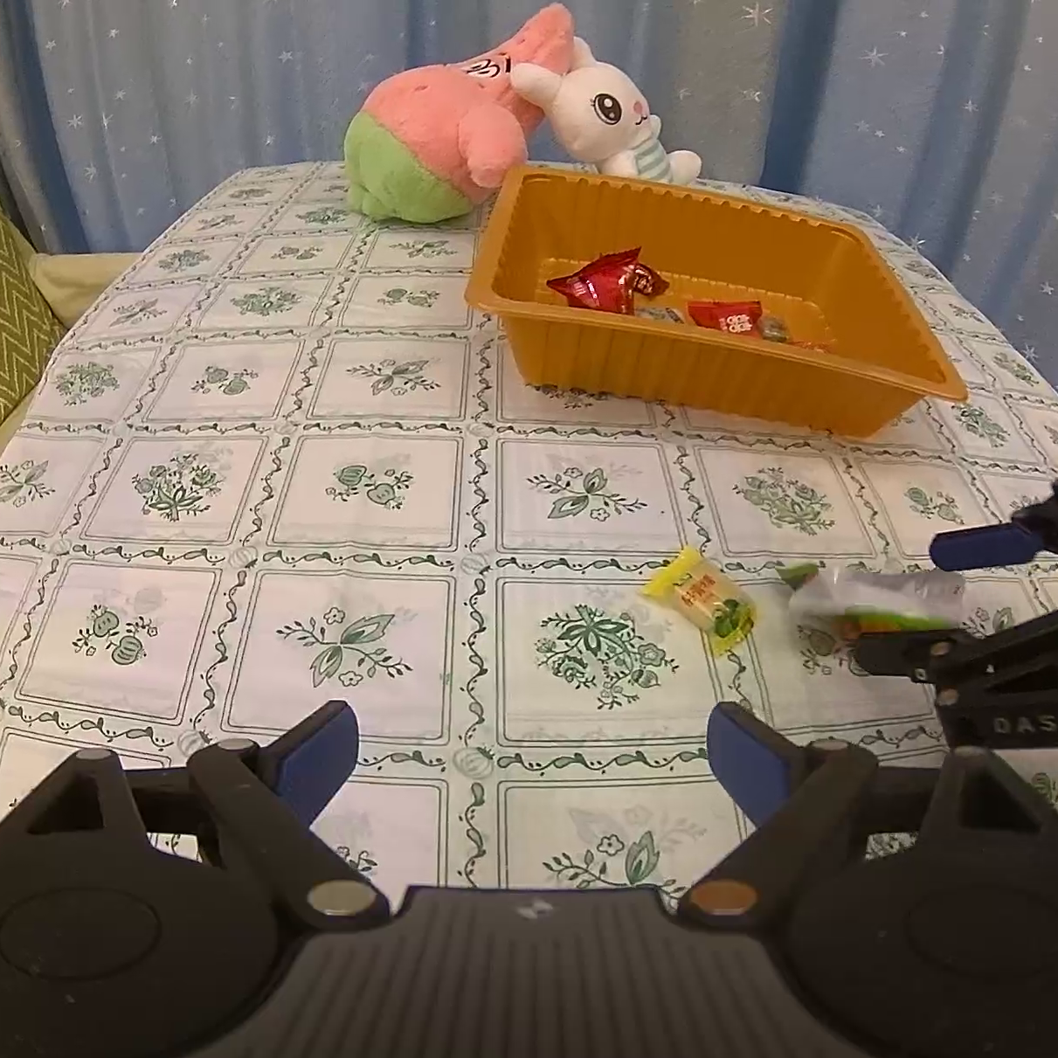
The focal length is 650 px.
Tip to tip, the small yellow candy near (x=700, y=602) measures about 4.6 centimeters.
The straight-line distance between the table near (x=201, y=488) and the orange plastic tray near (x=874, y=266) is 43.8 centimeters.
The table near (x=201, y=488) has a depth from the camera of 28.2 centimeters.
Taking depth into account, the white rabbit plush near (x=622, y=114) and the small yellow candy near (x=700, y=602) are 43.1 centimeters apart.
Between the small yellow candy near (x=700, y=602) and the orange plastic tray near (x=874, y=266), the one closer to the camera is the small yellow candy.
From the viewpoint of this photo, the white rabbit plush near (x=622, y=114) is 44.8 centimeters away.
